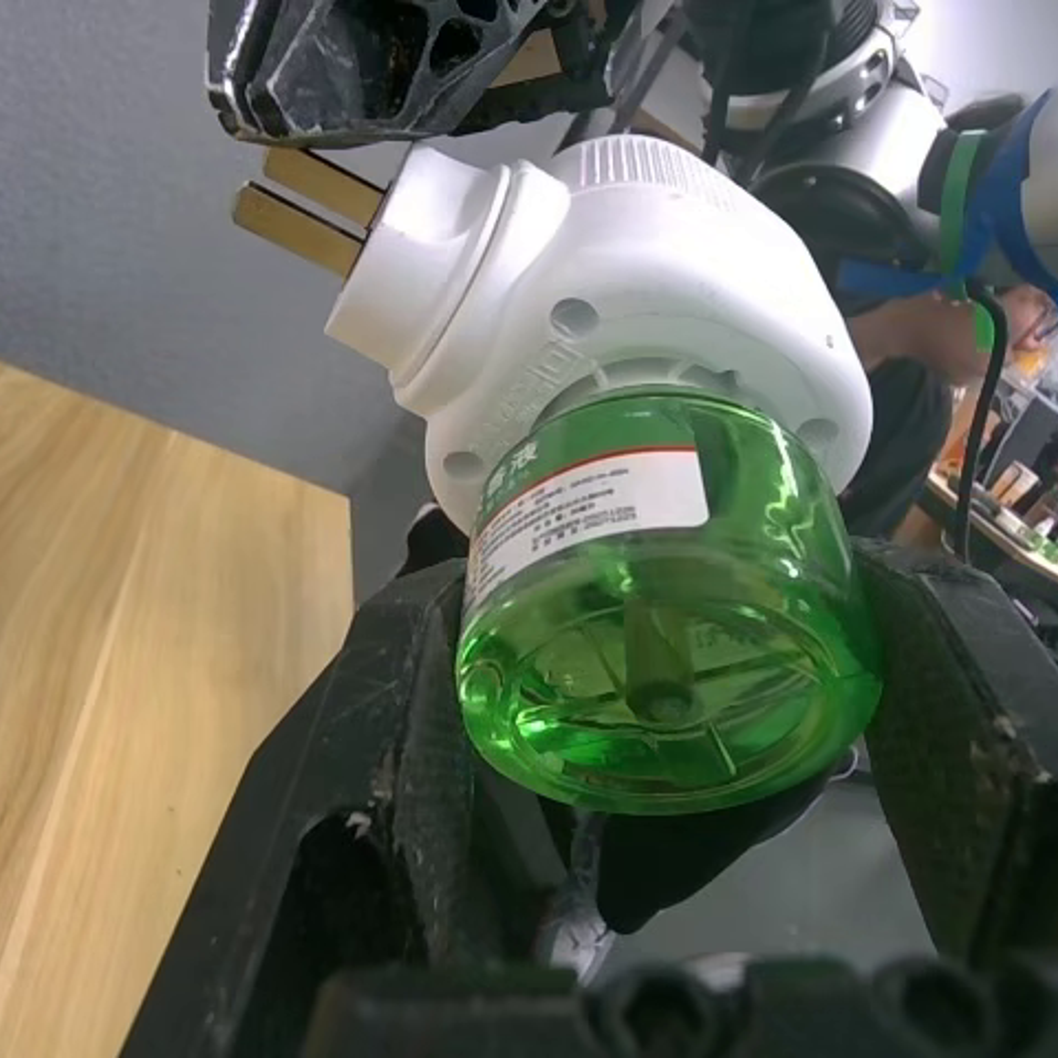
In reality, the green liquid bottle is 3.8 centimeters wide.
